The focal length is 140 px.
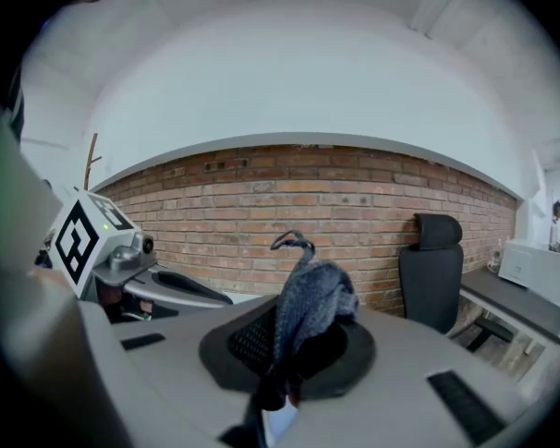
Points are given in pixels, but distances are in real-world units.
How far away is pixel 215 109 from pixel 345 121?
511mm

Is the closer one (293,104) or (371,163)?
(293,104)

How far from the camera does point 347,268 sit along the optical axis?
578 mm

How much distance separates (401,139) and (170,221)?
3.818 ft

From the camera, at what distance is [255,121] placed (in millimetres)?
445

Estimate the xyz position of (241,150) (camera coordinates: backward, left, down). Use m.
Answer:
(-0.602, 0.181, -0.344)

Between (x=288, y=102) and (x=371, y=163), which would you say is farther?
(x=371, y=163)

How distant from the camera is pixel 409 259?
0.425 metres

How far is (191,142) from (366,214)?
807mm

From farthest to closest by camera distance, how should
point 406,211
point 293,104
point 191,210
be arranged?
1. point 191,210
2. point 406,211
3. point 293,104

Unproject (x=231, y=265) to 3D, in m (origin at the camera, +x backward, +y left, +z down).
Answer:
(-0.648, 0.237, 0.201)

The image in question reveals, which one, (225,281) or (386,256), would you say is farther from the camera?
(225,281)

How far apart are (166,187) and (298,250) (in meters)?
0.802

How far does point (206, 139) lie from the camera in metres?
0.474

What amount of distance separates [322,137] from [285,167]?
19.9cm

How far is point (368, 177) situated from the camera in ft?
1.765

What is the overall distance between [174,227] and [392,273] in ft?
3.847

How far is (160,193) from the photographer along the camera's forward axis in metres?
0.687

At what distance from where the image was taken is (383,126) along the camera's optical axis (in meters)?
0.384

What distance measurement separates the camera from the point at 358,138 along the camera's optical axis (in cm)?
42.5

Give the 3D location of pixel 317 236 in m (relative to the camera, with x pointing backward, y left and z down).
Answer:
(-0.587, -0.161, 0.056)

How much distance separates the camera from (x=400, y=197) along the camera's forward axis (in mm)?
522

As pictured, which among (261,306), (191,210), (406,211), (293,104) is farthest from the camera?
(191,210)
